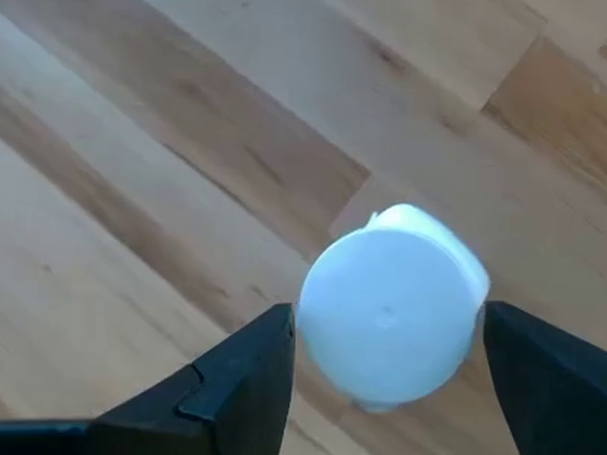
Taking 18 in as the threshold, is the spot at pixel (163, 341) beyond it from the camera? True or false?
False.

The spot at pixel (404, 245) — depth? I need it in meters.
0.100 m.

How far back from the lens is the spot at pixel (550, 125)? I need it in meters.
0.173 m.

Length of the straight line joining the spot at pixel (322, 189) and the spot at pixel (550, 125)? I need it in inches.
3.6 in.

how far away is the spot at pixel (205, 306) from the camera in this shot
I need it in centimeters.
19.8 cm.

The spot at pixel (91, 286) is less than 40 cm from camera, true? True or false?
True.

